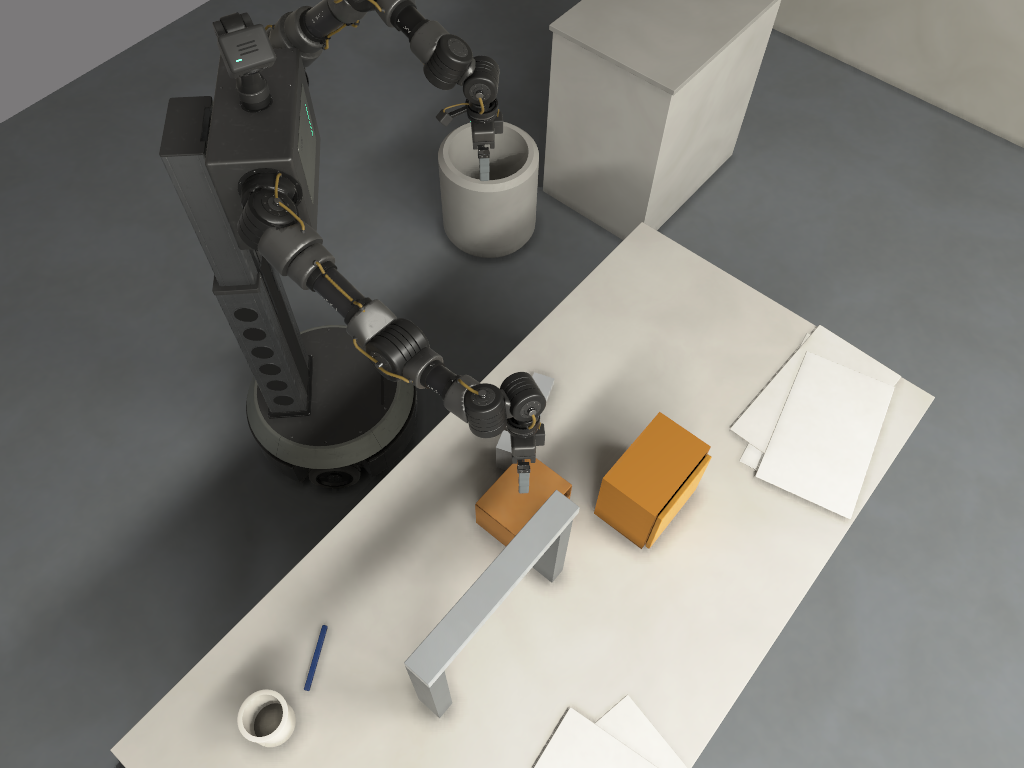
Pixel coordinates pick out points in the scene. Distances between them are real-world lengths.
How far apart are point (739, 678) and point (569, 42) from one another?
213.1 centimetres

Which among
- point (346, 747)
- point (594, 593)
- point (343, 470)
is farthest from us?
point (343, 470)

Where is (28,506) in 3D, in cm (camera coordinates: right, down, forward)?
(-161.2, 40.8, 277.3)

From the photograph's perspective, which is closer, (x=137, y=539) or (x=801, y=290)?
(x=137, y=539)

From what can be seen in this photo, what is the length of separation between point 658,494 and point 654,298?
71.8cm

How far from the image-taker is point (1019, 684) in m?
2.52

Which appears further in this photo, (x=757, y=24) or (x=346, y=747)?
(x=757, y=24)

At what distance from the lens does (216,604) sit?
2612 millimetres

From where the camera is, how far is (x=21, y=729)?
7.921ft

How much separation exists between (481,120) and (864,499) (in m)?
1.27

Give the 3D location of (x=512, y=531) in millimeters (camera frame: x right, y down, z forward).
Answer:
(1, 328, 1847)

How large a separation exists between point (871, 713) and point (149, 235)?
3138 mm

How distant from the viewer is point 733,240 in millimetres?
3423

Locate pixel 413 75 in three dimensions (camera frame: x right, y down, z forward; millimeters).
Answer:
(-465, -1457, 3926)

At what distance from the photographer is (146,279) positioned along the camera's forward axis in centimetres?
327.4

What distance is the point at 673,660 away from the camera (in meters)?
1.82

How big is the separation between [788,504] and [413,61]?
9.578 ft

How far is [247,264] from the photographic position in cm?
206.9

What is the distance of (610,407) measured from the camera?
215.0cm

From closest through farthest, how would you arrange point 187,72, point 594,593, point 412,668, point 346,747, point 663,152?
point 412,668
point 346,747
point 594,593
point 663,152
point 187,72

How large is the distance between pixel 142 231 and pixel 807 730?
3046 millimetres

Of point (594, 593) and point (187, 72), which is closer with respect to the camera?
point (594, 593)

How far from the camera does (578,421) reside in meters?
2.13
